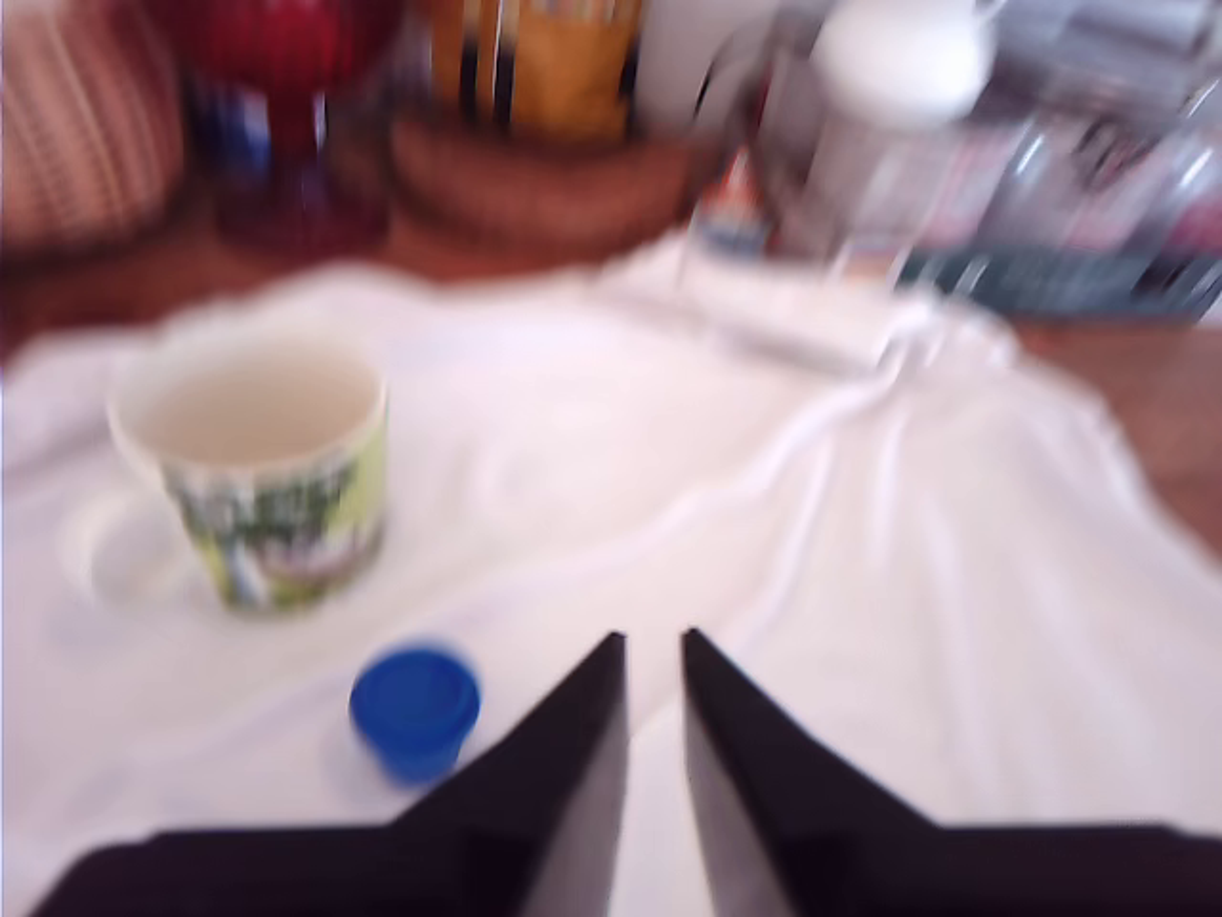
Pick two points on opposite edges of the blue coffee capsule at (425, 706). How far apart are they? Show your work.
Real size ≈ 3.5 cm
Endpoints: (369, 747), (472, 674)
Size in pixels = √((472 - 369)² + (747 - 674)²) = 126 px
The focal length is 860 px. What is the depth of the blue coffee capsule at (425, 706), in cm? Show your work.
Depth = focal length × real size / size in pixels = 860 × 3.5 / 126 = 23.9 cm
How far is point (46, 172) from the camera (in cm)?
42.9
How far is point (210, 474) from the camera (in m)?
0.26
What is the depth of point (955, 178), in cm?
47.9
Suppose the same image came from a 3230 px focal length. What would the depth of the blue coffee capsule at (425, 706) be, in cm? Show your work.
Depth = focal length × real size / size in pixels = 3230 × 3.5 / 126 = 89.7 cm
